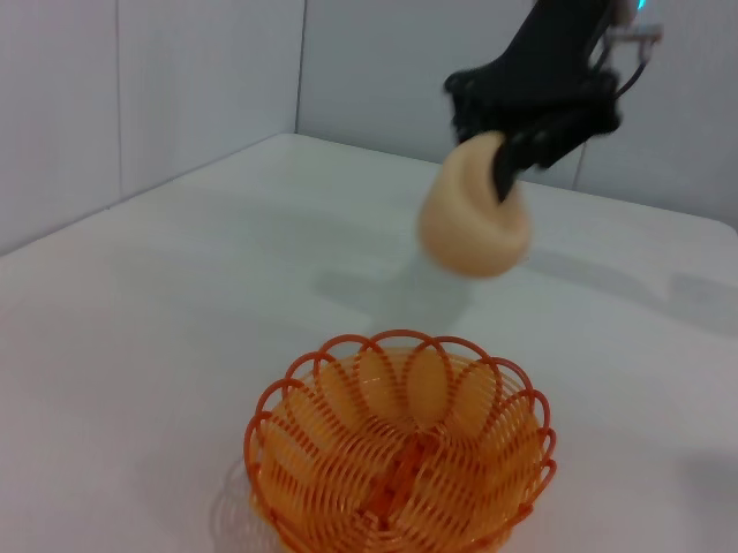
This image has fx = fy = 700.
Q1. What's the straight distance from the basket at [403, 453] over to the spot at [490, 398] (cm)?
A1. Approx. 6.3 centimeters

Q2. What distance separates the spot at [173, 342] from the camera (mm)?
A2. Approx. 478 millimeters

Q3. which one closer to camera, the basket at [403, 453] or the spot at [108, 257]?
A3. The basket at [403, 453]

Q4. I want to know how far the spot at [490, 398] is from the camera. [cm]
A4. Approx. 41.9 centimeters

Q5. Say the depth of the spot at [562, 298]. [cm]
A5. Approx. 62.1 centimeters

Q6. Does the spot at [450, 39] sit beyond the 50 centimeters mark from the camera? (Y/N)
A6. Y

